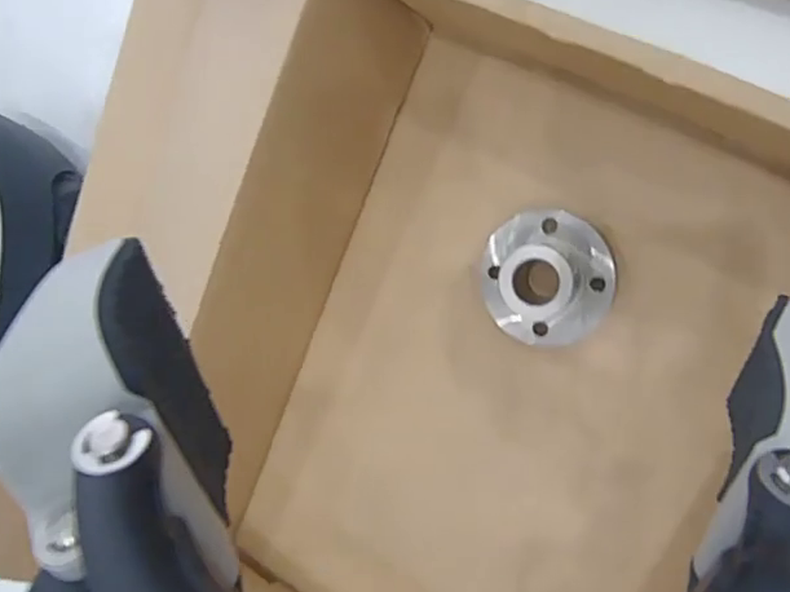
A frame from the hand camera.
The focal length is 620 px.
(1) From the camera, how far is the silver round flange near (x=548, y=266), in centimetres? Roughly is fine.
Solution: About 25 cm from the camera.
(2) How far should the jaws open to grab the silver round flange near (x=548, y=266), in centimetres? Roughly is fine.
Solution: About 6 cm.
